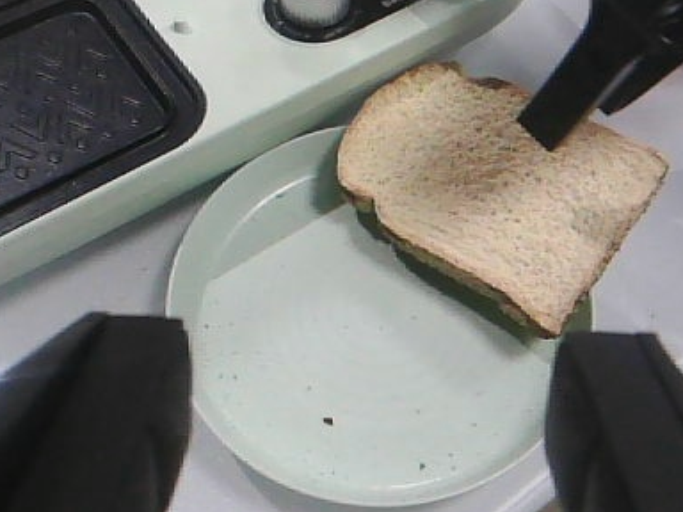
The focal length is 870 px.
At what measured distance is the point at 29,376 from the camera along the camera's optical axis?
0.095 meters

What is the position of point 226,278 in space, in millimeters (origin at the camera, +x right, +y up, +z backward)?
(-53, -10, -406)

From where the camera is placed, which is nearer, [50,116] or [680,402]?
[680,402]

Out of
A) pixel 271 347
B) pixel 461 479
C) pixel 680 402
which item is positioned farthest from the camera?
pixel 271 347

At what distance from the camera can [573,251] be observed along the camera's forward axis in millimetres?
376

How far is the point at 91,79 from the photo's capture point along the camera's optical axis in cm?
40.5

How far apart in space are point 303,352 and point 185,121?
0.376 ft

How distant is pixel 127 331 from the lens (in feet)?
0.366

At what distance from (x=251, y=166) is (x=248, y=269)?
0.049 m

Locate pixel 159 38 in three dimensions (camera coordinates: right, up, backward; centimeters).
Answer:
(-8.6, 10.3, -40.9)

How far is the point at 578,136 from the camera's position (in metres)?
0.409

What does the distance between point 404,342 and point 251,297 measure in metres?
0.072

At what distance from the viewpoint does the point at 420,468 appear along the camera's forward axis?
0.361m

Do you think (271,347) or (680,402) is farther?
(271,347)

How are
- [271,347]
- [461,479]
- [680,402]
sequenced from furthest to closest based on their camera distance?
[271,347], [461,479], [680,402]

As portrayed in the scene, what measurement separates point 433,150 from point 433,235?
47 mm

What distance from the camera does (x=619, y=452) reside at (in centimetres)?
8.8

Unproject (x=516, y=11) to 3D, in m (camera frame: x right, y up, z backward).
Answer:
(0.103, 0.144, -0.502)

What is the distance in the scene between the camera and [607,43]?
1.031ft

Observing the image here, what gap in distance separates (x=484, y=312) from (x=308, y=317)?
0.262 ft

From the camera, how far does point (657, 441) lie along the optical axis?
0.293ft

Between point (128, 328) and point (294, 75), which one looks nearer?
point (128, 328)

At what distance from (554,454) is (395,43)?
1.063 feet
